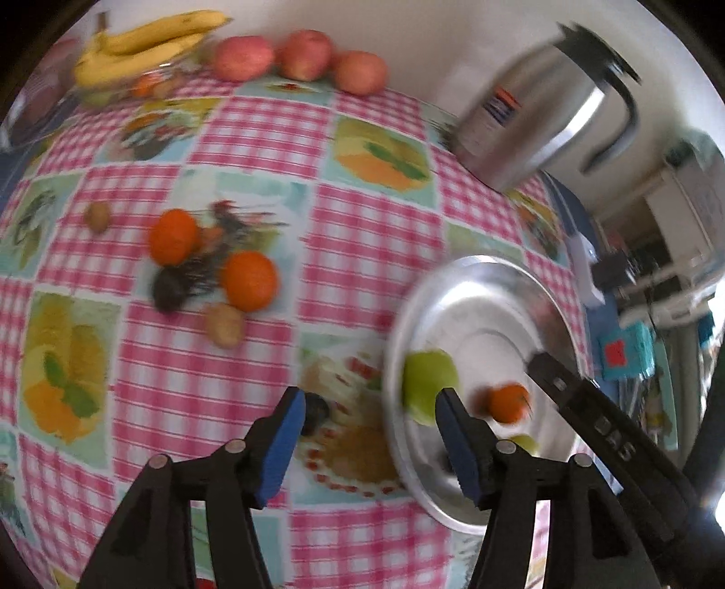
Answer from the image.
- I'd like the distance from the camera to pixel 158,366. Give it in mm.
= 136
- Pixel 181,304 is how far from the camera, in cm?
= 14.3
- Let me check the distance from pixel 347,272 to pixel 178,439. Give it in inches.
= 6.4
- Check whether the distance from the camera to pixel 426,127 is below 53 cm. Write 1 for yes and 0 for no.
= 1
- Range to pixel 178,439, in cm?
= 12.9
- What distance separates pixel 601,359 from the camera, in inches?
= 12.3
